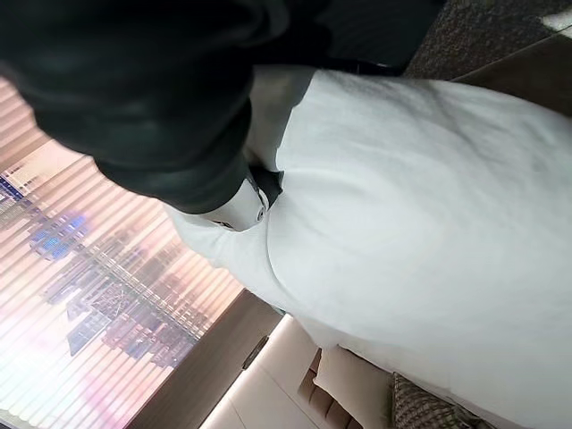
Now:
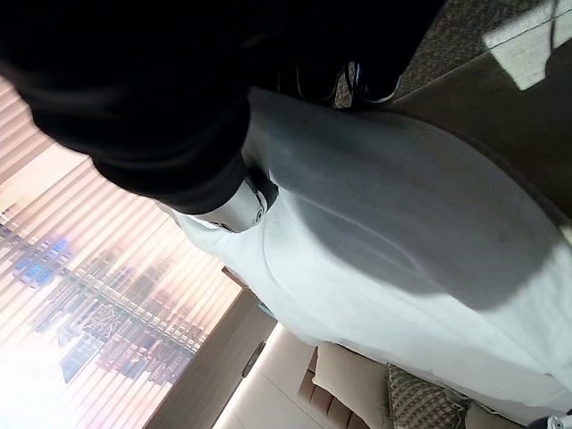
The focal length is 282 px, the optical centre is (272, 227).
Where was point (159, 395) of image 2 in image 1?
[160, 377]
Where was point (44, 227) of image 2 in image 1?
[63, 202]
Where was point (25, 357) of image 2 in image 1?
[34, 327]
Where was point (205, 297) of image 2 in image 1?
[213, 286]
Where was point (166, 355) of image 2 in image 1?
[170, 338]
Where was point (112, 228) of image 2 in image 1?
[128, 208]
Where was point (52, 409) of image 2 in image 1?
[55, 380]
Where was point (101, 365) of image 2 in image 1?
[106, 341]
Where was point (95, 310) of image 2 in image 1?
[105, 288]
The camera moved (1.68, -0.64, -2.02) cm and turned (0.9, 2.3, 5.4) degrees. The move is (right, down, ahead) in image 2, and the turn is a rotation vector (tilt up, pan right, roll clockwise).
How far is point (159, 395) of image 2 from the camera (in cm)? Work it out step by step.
Match in image 1: (160, 377)
Lens distortion: small
Without the rotation = (160, 377) rotated by (-0.9, -2.3, -5.4) degrees = (161, 396)
Shift in x = 161 - 159 = 2 px, too small to triangulate
Estimated depth ≈ 165.0 cm
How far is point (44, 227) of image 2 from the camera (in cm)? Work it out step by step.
Match in image 1: (63, 202)
Lens distortion: small
Without the rotation = (63, 202) rotated by (-0.9, -2.3, -5.4) degrees = (44, 227)
Shift in x = 44 - 44 = 0 px, too small to triangulate
Estimated depth ≈ 133.9 cm
